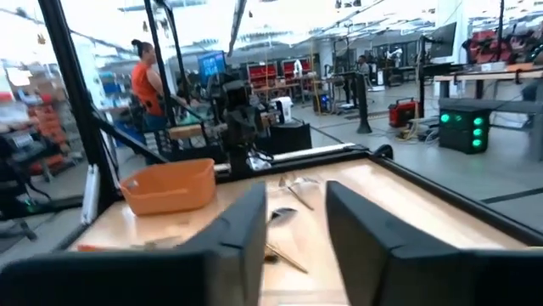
Input: I'm about to grab the orange tray at pixel (157,198). How wide is it in inches? Just the number.
Output: 7.9
Input: From where this photo was taken, how far away is the orange tray at pixel (157,198) in inches? Just the number.
Output: 24.0
